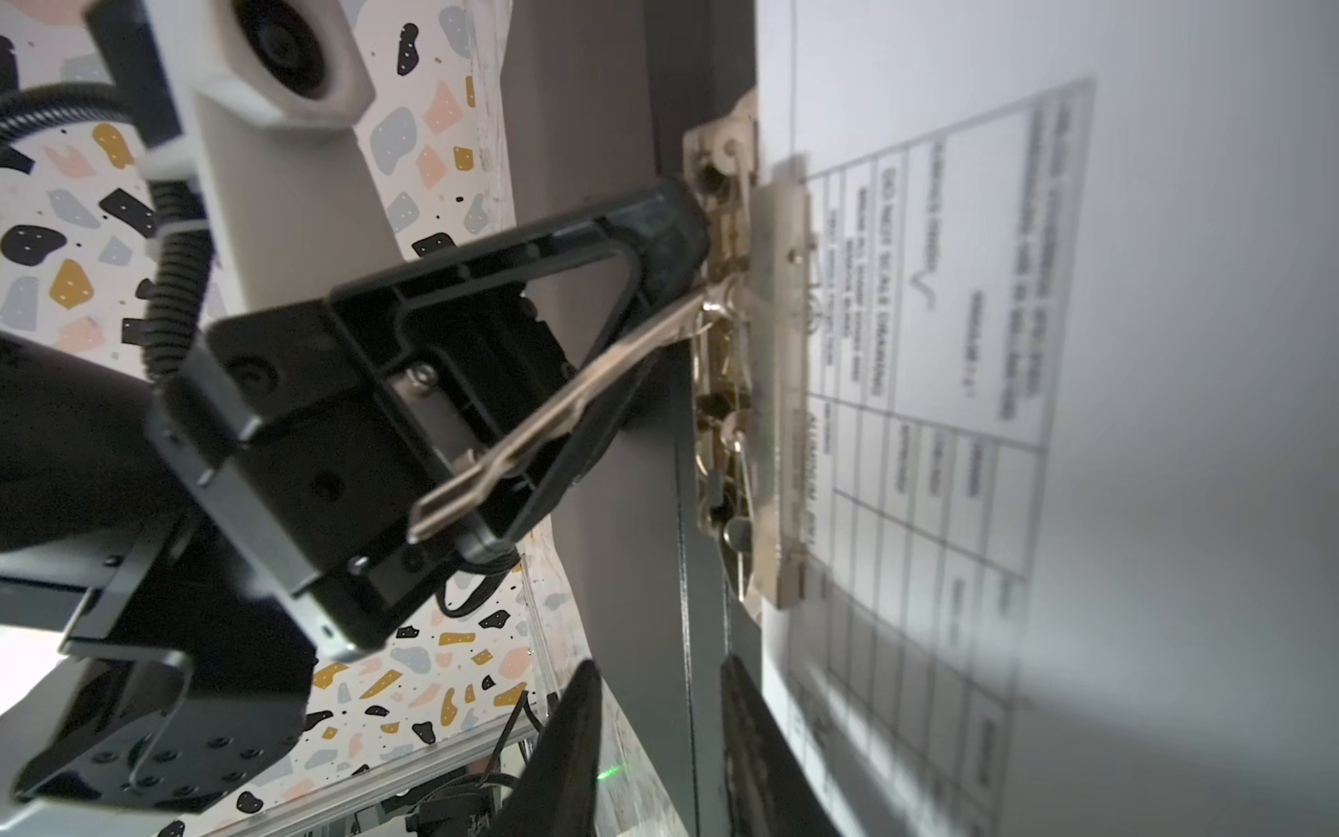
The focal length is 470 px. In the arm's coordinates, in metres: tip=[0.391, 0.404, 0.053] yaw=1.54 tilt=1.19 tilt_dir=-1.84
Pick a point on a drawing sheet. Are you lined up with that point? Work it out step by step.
Drawing sheet: pixel (1053, 652)
Spot straight below the gripper: (753, 647)
Gap right in the picture ≈ 0.051 m
Gap up in the picture ≈ 0.038 m
Picture right, in the arm's axes = (cos(yaw), sin(yaw)) = (cos(1.54), sin(1.54)) = (0.031, 1.000)
Picture up, in the arm's axes = (-sin(yaw), cos(yaw)) = (-1.000, 0.031)
Move = gap right * picture right + gap up * picture up = 0.051 * (0.031, 1.000) + 0.038 * (-1.000, 0.031) = (-0.036, 0.052) m
New position = tip + move = (0.391, 0.404) + (-0.036, 0.052) = (0.355, 0.456) m
Distance to move = sqrt((-0.036)^2 + 0.052^2) = 0.063 m
Lined up (within 0.02 m)? 0.063 >= 0.02, so no
